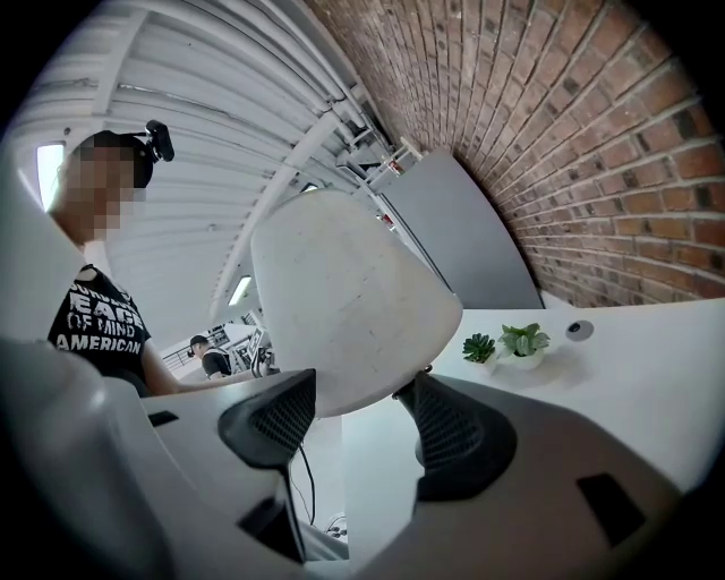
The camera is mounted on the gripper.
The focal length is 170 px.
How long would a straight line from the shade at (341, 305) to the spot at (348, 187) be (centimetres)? My estimate is 380.5 cm.
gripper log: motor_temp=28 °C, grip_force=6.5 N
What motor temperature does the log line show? The log line shows a motor temperature of 28 °C.
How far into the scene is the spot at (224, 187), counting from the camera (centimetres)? I'd estimate 153.6 cm.
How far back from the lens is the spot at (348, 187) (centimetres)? The spot at (348, 187) sits about 324.9 cm away.
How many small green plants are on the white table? Two
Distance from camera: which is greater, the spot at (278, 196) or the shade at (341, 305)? The spot at (278, 196) sits farther back.
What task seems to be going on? Gripping a pale rounded object
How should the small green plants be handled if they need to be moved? Hold them by their pots and keep them upright so the leaves aren't damaged.
